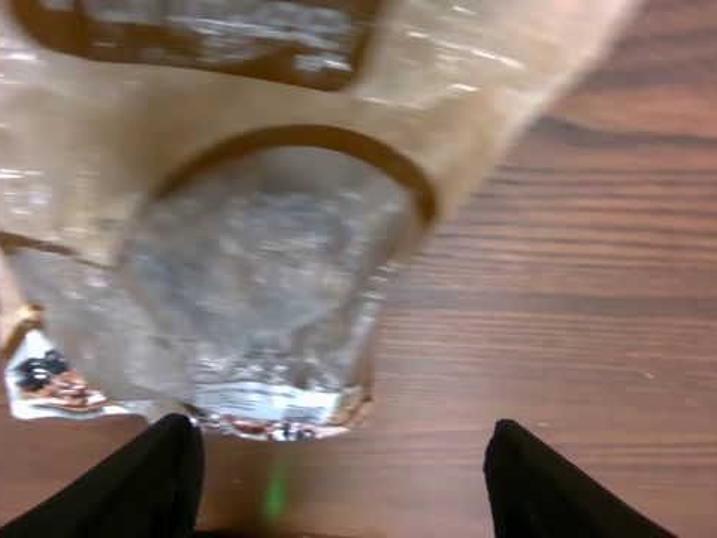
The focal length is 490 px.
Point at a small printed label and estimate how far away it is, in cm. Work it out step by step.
Position in the image: (290, 42)
Opposite edges: (44, 45), (366, 45)
Apparent span = 366 − 44 = 322 px
Real span ≈ 6.2 cm
Distance = focal length × real span / apparent span = 490 × 6.2 / 322 = 9.4 cm
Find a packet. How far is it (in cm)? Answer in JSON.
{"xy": [217, 150], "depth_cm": 10.5}
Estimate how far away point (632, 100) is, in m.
0.117
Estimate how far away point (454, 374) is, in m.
0.205
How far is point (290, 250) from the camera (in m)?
0.122
